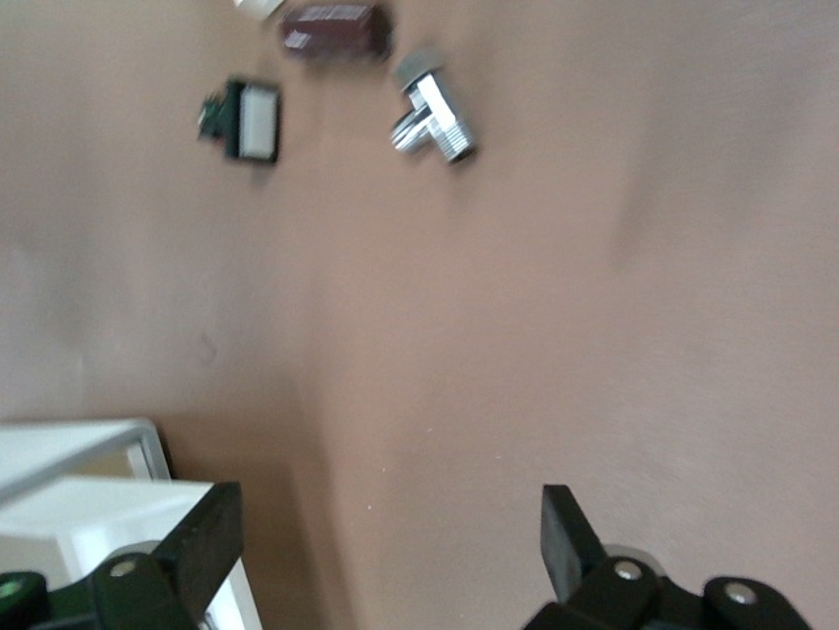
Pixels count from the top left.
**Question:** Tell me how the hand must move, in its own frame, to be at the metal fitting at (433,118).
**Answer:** Right: 1.5 cm, up: 15.9 cm, forward: 11.7 cm.

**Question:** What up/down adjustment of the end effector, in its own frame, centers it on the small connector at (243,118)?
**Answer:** Up: 17.4 cm.

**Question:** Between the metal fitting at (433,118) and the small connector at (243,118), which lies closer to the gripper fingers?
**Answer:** The metal fitting.

